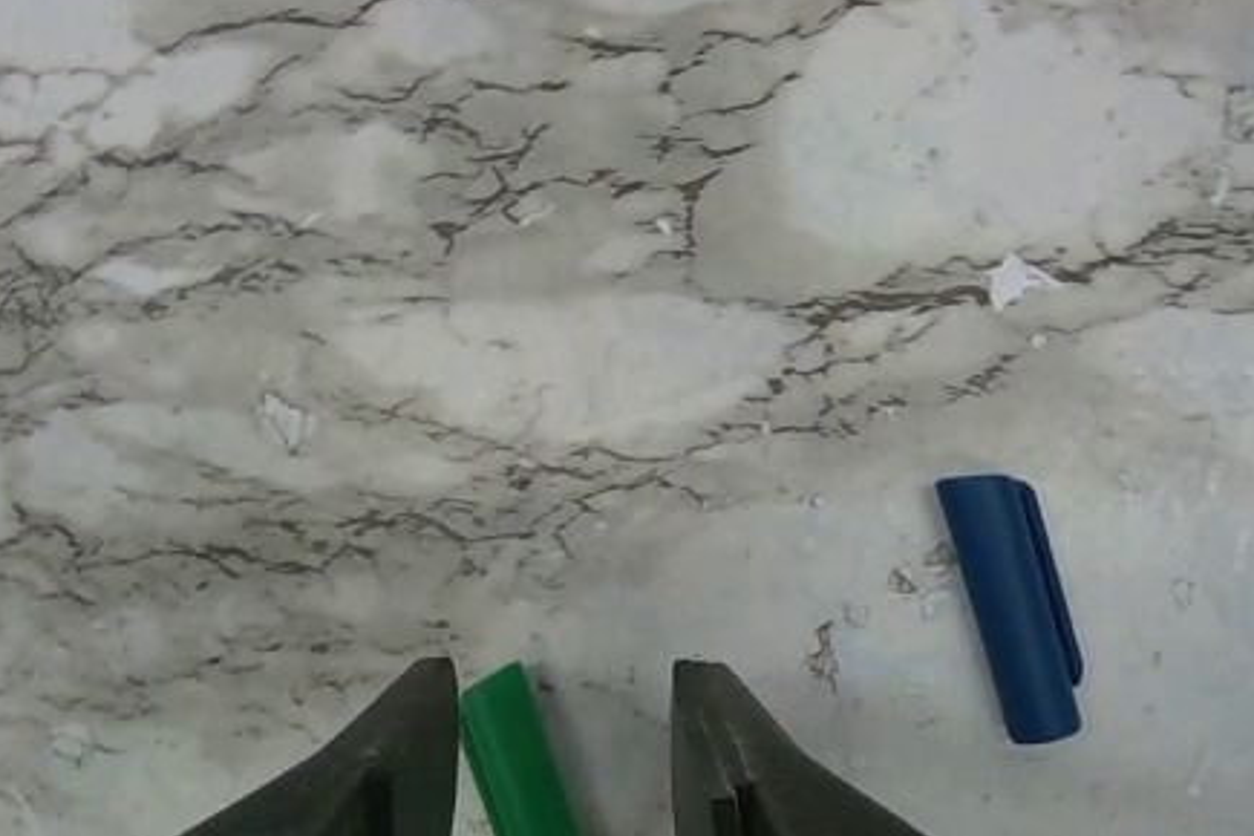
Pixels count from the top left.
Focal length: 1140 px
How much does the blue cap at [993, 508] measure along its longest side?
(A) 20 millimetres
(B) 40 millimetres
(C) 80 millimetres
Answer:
B
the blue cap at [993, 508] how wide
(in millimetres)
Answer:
14 millimetres
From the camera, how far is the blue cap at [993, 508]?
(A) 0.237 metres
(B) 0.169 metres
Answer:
B
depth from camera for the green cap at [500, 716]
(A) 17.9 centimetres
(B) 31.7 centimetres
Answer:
A
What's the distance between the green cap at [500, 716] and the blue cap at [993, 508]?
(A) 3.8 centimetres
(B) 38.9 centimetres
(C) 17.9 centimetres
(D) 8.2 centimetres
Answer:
D
